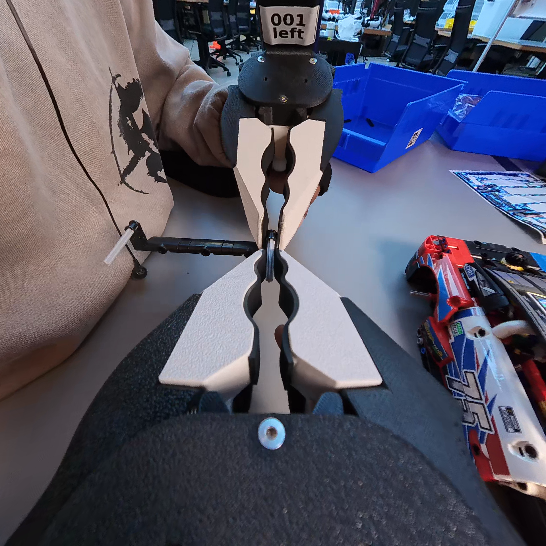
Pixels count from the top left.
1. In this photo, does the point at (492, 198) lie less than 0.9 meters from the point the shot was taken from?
yep
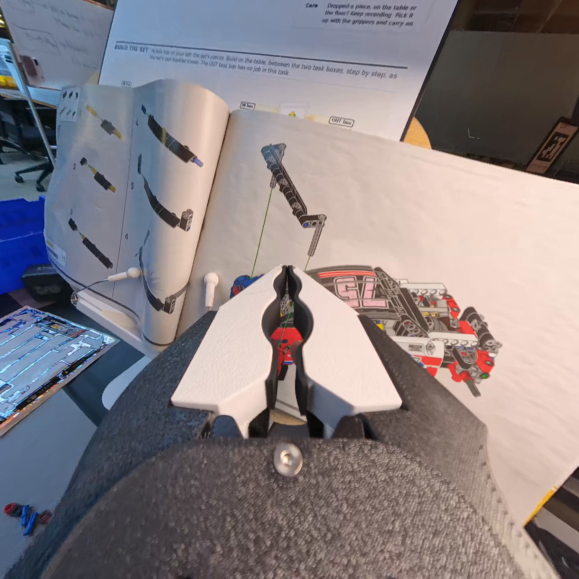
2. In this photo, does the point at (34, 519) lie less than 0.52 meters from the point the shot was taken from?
yep
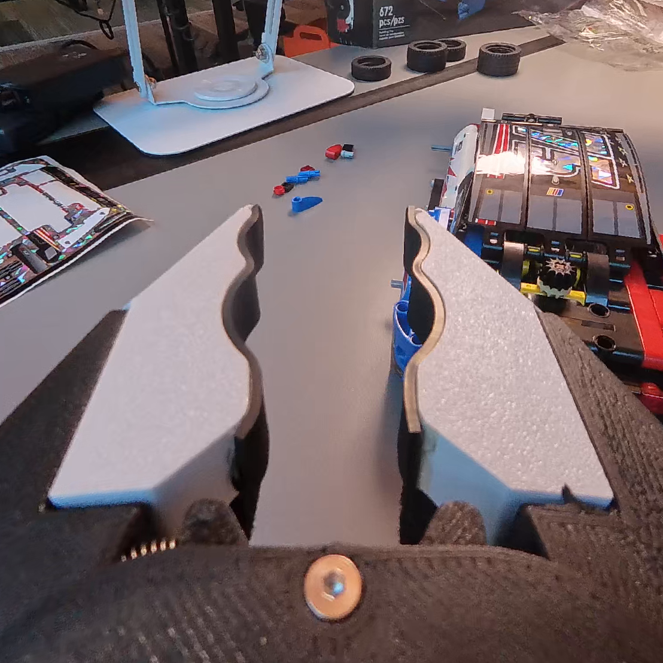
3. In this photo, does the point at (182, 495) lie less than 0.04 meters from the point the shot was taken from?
nope
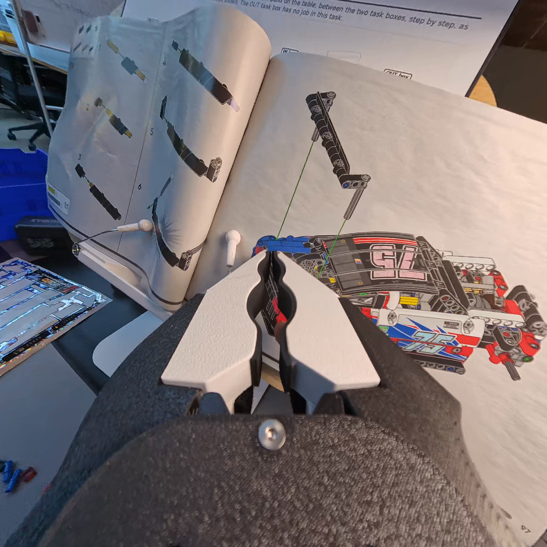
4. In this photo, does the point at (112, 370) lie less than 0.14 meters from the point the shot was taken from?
nope
